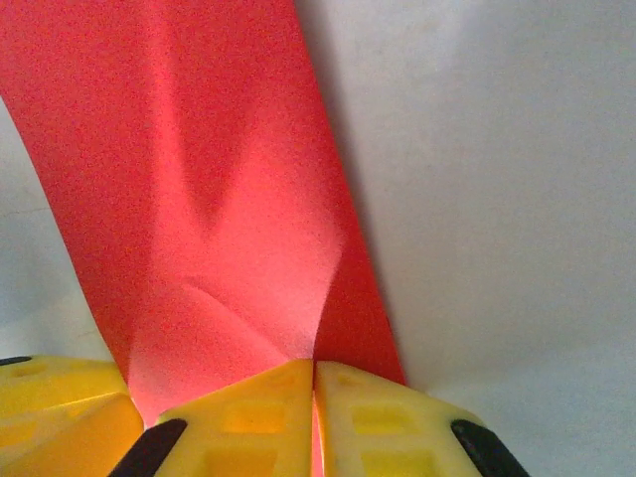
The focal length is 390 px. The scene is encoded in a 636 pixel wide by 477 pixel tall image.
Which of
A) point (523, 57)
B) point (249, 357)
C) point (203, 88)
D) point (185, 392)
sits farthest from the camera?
point (185, 392)

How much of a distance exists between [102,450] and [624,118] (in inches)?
5.20

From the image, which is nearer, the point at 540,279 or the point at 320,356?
the point at 540,279

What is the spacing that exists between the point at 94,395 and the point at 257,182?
105mm

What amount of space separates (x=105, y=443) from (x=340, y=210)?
0.093 m

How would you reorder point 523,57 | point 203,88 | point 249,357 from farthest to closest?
point 249,357
point 203,88
point 523,57

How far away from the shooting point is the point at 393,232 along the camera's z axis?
0.070 m

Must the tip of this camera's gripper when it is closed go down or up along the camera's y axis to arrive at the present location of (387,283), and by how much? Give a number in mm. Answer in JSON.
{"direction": "up", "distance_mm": 25}

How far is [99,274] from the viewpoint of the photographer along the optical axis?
0.384 ft

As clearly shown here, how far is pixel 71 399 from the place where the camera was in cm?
12.7

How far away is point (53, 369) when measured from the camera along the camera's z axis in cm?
13.0

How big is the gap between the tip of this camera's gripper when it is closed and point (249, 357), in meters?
0.019

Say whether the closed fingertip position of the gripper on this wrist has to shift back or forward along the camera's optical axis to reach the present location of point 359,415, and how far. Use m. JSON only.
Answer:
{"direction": "back", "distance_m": 0.026}

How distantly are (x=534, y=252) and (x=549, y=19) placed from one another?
0.032 metres

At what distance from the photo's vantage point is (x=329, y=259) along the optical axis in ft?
0.250

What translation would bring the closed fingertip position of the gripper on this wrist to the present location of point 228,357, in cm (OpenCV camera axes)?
(-2.5, -0.2, 0.9)

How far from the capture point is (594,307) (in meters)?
0.059

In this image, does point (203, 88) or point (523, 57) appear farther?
point (203, 88)

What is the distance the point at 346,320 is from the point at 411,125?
0.132 ft

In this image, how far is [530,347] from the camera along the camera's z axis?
0.066 metres

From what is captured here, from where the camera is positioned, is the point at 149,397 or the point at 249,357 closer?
the point at 249,357

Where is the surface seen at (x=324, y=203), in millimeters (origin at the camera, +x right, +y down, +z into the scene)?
(2, -7, 72)

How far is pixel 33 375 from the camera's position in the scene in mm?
126

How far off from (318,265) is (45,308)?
12.5 centimetres

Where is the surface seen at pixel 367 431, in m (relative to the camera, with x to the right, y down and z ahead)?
(0.008, 0.031, 0.063)

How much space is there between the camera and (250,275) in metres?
0.088

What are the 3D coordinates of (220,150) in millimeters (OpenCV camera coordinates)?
(-19, -18, 78)
